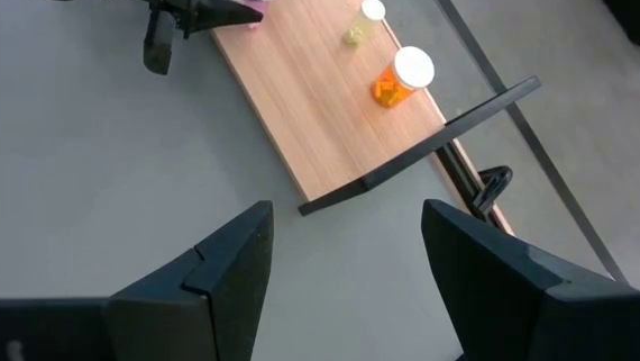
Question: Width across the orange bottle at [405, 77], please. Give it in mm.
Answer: 40

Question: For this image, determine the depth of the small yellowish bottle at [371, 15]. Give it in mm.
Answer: 374

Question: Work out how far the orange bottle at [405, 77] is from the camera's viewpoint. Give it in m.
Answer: 0.364

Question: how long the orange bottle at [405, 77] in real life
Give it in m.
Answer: 0.071

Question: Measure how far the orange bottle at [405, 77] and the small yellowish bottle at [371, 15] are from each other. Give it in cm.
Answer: 7.5

